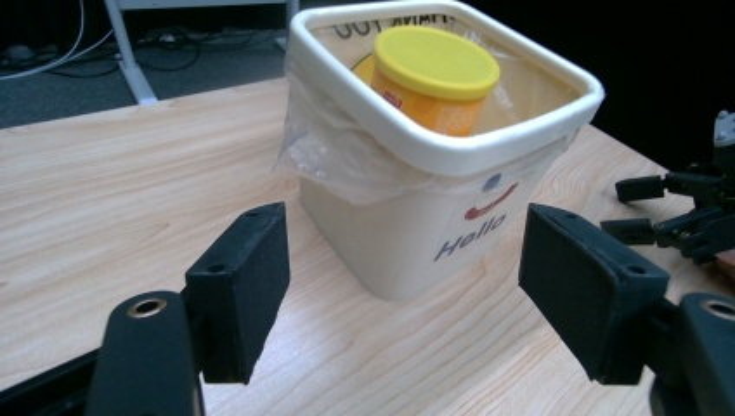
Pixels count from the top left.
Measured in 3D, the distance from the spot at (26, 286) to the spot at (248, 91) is 11.2 in.
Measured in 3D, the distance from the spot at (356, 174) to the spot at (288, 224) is 4.7 in.
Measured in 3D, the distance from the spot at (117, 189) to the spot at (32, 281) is 3.5 in.
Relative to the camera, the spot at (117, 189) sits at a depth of 12.0 in.
